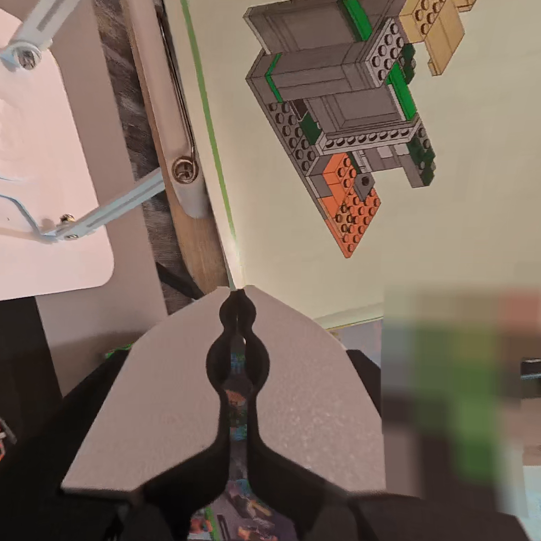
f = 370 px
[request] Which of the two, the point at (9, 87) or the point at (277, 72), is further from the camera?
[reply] The point at (9, 87)
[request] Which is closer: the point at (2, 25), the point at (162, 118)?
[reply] The point at (162, 118)
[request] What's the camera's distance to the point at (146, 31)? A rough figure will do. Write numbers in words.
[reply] Sixteen centimetres
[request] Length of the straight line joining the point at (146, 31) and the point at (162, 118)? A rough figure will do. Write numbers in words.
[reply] Four centimetres
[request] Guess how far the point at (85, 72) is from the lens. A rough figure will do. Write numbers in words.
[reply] Thirty-eight centimetres
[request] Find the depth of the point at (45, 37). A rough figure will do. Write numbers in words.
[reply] Twenty-eight centimetres
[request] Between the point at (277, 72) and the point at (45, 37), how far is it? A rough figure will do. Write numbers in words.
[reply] Twenty-two centimetres
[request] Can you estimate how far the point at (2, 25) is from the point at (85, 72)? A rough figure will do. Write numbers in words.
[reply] Nine centimetres
